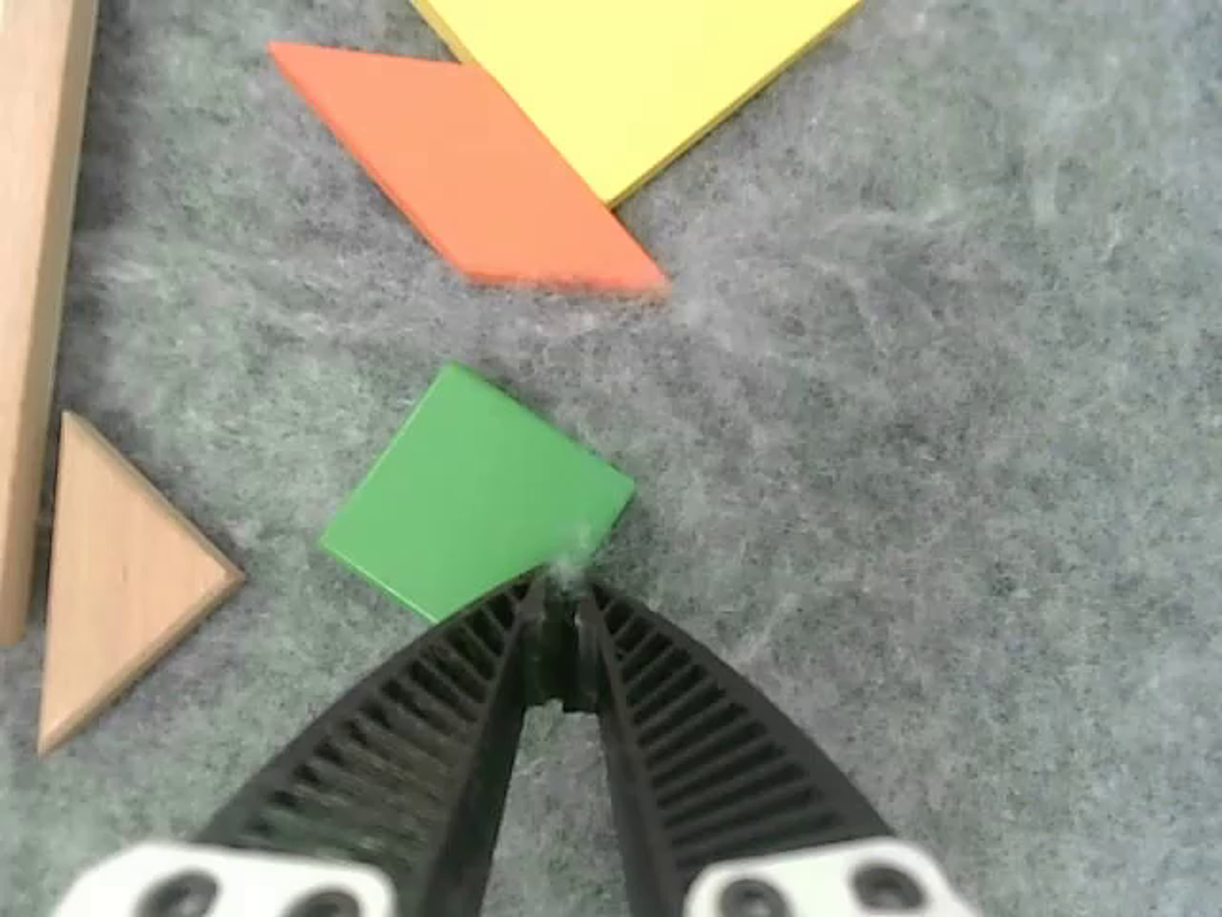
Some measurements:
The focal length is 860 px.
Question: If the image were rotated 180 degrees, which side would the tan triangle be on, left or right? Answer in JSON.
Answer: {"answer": "right"}

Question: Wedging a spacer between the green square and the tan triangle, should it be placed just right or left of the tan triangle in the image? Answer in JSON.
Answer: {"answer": "right"}

